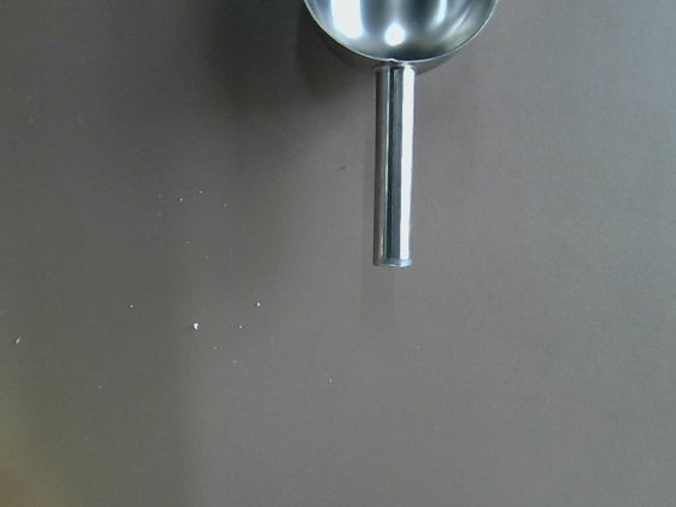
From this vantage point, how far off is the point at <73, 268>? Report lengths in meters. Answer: 0.302
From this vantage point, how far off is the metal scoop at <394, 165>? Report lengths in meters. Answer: 0.261
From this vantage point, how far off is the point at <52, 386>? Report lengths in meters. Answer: 0.307
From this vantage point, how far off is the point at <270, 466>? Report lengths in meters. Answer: 0.324
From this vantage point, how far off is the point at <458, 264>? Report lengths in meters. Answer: 0.322
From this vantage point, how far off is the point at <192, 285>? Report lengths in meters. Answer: 0.309
